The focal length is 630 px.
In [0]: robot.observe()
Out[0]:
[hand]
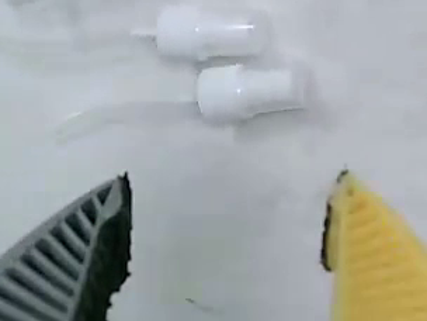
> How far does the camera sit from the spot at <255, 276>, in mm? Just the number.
301
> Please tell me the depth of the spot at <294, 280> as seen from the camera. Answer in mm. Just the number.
293
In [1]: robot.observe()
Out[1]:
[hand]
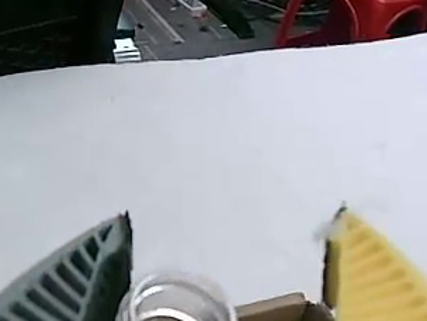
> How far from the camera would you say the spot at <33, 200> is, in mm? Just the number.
271
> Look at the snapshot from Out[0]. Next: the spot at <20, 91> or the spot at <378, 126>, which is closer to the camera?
spot at <378, 126>
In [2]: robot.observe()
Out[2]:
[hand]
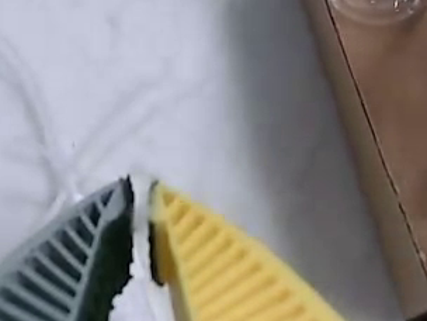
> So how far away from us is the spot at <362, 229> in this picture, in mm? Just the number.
216
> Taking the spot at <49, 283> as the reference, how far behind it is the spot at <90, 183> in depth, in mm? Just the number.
128
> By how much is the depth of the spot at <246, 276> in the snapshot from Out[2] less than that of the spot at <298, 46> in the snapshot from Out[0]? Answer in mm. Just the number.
137
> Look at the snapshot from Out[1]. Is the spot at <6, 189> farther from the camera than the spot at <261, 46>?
No.
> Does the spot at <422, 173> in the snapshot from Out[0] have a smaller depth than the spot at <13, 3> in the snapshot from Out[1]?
Yes.
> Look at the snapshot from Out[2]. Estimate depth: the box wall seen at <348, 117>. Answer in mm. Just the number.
209
